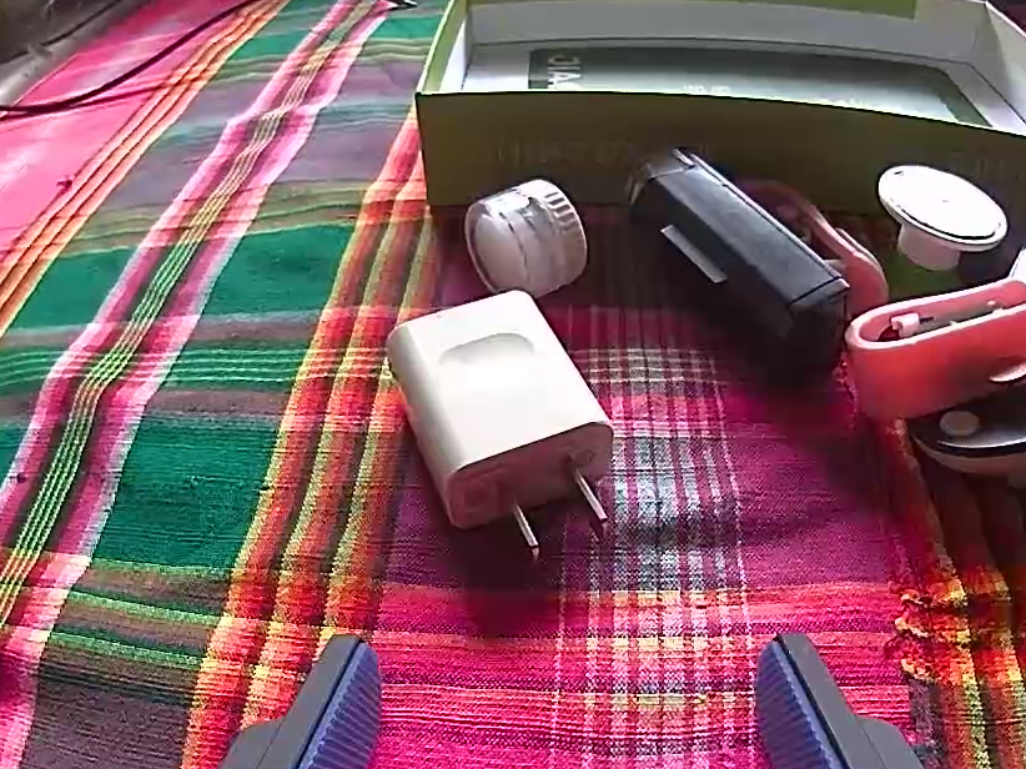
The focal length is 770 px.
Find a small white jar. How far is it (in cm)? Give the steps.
Position in the image: (527, 234)
Edge pixels: (506, 188), (546, 295)
Apparent size = √((546 - 506)² + (295 - 188)²) = 114 px
Real size ≈ 2.7 cm
Depth = focal length · real size / apparent size = 770 · 2.7 / 114 = 18.2 cm
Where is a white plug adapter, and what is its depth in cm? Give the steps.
Position in the image: (499, 406)
Edge pixels: (424, 456), (590, 391)
Apparent size = √((590 - 424)² + (456 - 391)²) = 178 px
Real size ≈ 3.2 cm
Depth = focal length · real size / apparent size = 770 · 3.2 / 178 = 13.8 cm
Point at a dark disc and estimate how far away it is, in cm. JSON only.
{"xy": [1011, 437], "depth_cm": 13.2}
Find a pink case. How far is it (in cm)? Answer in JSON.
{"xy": [955, 352], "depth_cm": 14.0}
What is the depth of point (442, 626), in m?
0.131
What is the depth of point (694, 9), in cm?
28.9
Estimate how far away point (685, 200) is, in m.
0.172
